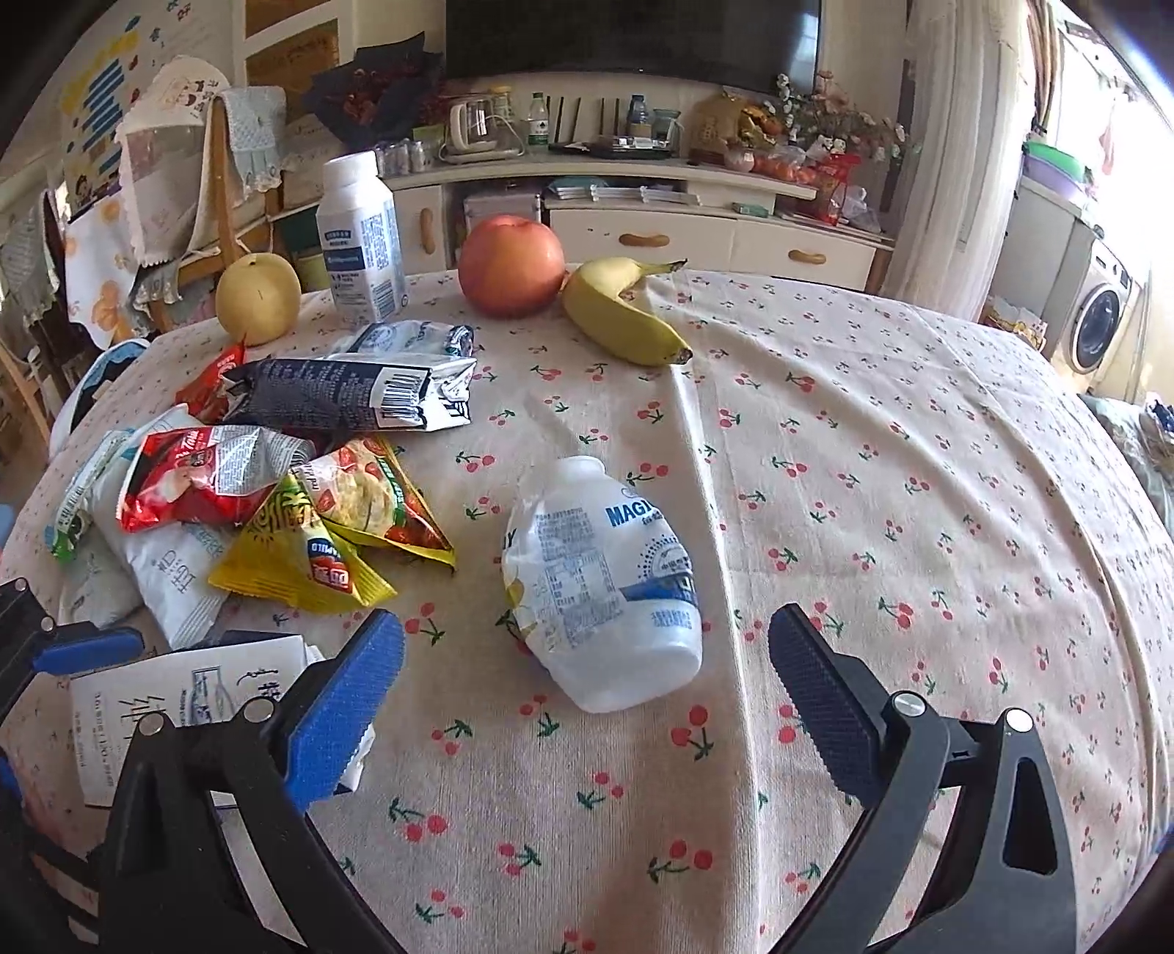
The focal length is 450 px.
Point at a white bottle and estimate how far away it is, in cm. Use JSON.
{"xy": [596, 571], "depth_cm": 14.1}
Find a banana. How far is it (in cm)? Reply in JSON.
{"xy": [629, 332], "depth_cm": 24.5}
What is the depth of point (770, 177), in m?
1.052
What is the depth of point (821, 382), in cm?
24.8
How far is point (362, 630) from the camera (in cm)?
9.3
